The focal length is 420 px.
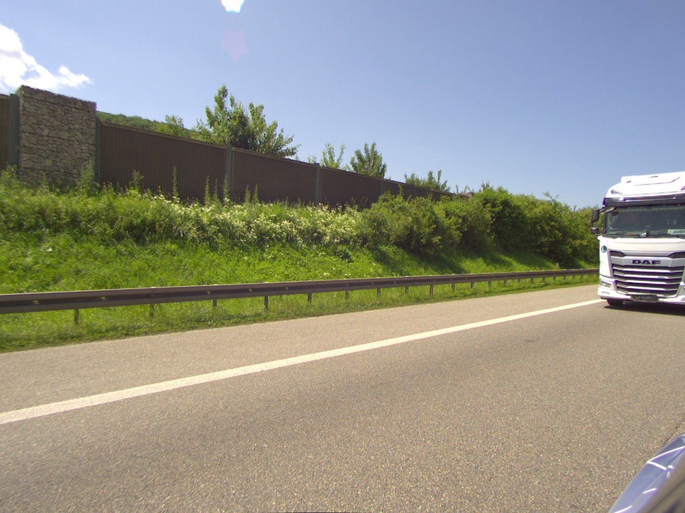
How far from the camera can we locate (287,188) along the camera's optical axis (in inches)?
767

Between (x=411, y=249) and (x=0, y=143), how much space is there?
16184 mm

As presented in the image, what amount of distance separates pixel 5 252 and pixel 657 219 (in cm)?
1816

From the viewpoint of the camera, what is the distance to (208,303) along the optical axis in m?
9.19

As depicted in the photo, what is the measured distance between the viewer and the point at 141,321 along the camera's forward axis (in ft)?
25.7

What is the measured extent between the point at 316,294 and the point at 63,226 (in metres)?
7.04

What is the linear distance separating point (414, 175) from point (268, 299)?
83.8 ft

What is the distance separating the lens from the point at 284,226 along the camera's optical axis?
15.6 metres

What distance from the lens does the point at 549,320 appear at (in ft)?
32.3

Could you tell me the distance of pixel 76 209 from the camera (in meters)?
11.3

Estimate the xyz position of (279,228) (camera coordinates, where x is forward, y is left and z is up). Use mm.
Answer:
(15480, 2319, 985)

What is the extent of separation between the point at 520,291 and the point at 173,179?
14.0 meters

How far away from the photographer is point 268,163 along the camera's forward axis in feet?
61.0

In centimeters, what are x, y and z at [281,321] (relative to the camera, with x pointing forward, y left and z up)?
(888, 128, -132)

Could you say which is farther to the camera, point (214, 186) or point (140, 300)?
point (214, 186)

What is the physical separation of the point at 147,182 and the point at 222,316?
864cm

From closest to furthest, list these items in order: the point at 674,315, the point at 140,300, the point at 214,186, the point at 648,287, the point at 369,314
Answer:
the point at 140,300 → the point at 369,314 → the point at 674,315 → the point at 648,287 → the point at 214,186

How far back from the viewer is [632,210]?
13449 millimetres

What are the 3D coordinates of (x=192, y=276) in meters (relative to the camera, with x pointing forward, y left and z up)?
(11.73, 4.21, -0.55)

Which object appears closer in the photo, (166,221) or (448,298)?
(166,221)

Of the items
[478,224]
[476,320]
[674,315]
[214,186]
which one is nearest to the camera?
[476,320]

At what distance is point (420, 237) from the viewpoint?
20.4 m

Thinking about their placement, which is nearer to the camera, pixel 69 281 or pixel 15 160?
pixel 69 281
